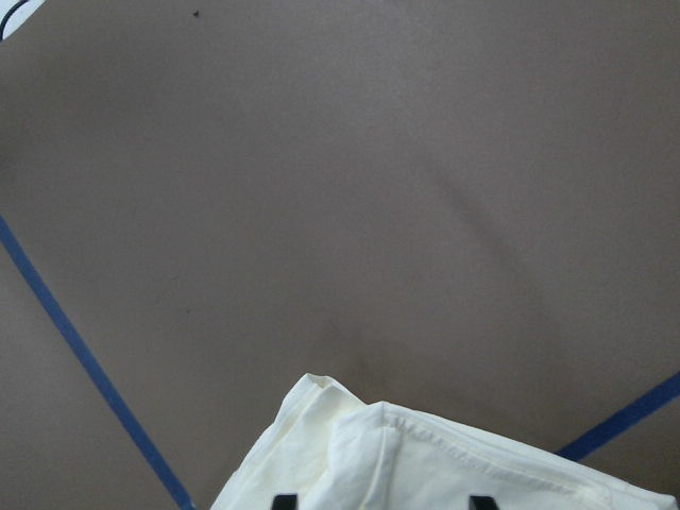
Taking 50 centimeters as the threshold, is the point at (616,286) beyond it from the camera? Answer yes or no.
No.
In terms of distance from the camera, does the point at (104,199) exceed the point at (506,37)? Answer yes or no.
Yes.
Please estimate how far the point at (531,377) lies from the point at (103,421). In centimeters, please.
28.2
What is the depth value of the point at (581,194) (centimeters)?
26.7
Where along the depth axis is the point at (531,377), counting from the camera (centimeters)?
27.6
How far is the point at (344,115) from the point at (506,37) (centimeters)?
9.9
